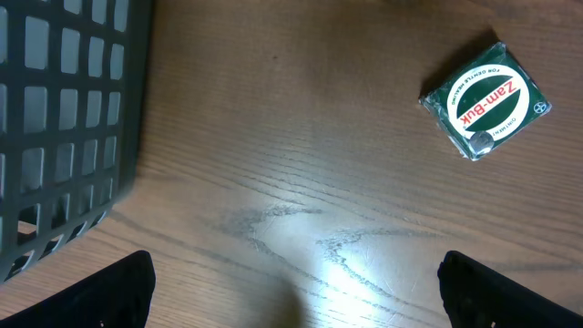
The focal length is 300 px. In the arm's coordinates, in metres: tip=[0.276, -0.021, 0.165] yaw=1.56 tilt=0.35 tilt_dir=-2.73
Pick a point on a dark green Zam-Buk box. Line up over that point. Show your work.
Dark green Zam-Buk box: at (488, 101)
Spot straight below the gripper: (321, 174)
Error right in the image ~ 0.123 m
Error up in the image ~ 0.064 m
Image right, in the arm's axes = (cos(yaw), sin(yaw)) = (cos(1.56), sin(1.56)) = (0.011, 1.000)
Image up, in the arm's axes = (-sin(yaw), cos(yaw)) = (-1.000, 0.011)
Move = error right * image right + error up * image up = 0.123 * (0.011, 1.000) + 0.064 * (-1.000, 0.011) = (-0.063, 0.124) m
Goal = tip + move = (0.276, -0.021) + (-0.063, 0.124) = (0.213, 0.103) m
Length of the move = sqrt((-0.063)**2 + 0.124**2) = 0.139 m
Lined up before the move (within 0.02 m)? 0.139 >= 0.02, so no
